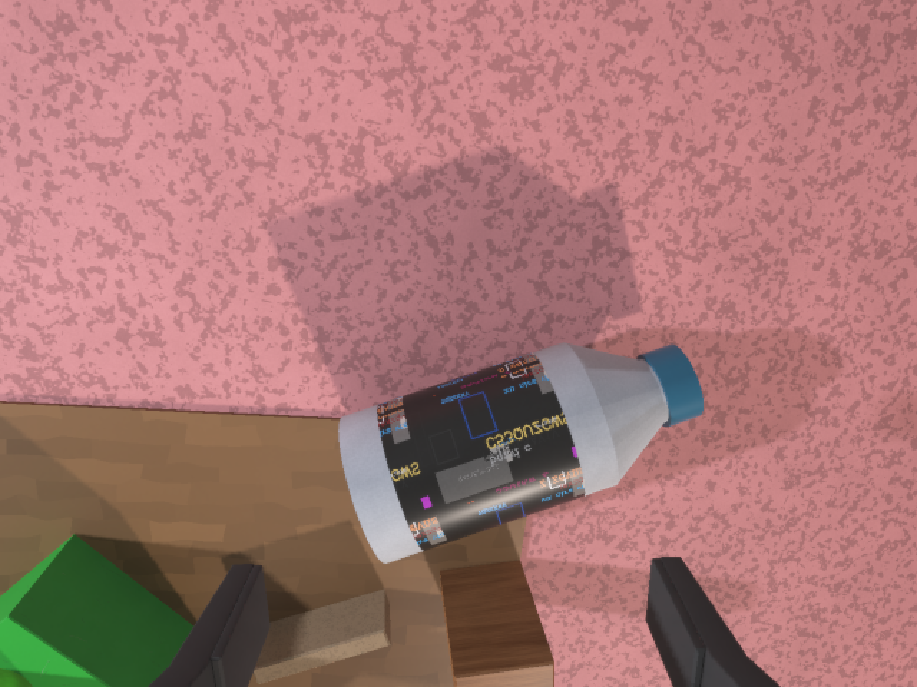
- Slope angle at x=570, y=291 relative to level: 0 deg
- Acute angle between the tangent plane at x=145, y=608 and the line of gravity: 0 deg
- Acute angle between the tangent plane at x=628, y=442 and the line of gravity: 57 deg
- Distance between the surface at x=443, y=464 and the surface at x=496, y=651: 86 mm
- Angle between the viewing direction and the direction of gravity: 18 deg
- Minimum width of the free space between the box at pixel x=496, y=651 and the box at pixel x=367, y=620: 25 mm
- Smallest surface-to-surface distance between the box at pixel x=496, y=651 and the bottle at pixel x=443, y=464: 39 mm
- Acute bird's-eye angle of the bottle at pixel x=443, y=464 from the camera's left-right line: 17 deg
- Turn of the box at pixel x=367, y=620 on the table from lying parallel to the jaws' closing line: 14 deg
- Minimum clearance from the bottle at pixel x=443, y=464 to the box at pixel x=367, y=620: 42 mm
